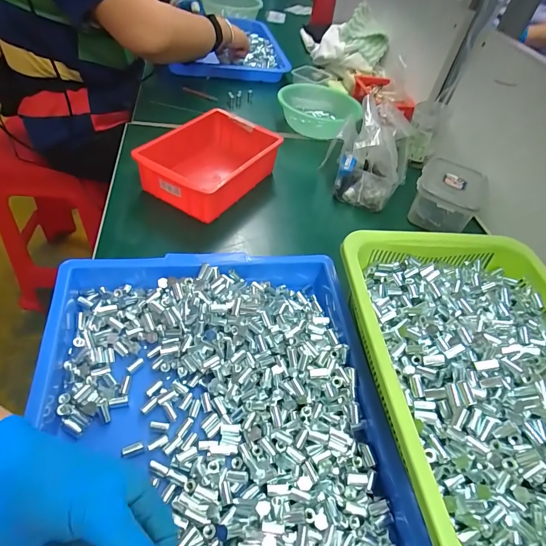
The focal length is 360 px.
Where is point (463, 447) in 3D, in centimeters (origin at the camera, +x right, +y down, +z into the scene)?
(14.4, 13.2, 27.3)

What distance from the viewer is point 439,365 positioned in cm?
29.9

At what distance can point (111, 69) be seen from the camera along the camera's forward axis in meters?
0.789

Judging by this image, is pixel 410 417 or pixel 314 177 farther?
pixel 314 177

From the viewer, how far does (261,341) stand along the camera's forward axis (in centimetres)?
34.5

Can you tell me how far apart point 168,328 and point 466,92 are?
625 millimetres

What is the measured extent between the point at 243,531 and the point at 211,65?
85.4cm

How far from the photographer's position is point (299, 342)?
0.338 meters

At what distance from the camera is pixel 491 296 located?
37.2 cm

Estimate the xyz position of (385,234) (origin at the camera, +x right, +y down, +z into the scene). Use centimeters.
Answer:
(12.4, -4.2, 40.0)

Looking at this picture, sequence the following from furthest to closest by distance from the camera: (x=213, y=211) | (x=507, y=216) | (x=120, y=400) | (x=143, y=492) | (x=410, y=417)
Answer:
(x=507, y=216), (x=213, y=211), (x=120, y=400), (x=410, y=417), (x=143, y=492)

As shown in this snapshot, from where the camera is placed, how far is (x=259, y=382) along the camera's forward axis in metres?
0.333

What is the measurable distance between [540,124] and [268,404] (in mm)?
541

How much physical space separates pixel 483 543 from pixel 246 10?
4.210 ft

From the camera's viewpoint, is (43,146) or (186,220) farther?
(43,146)

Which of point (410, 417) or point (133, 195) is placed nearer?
point (410, 417)

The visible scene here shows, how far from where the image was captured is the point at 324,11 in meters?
1.155

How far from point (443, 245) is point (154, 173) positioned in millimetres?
369

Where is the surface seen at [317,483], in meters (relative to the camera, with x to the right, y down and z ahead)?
(0.037, 0.174, 0.300)

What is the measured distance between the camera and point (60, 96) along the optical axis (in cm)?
78.7

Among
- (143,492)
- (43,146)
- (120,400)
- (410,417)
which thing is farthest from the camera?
(43,146)

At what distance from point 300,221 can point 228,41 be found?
0.468m

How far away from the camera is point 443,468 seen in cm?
27.2
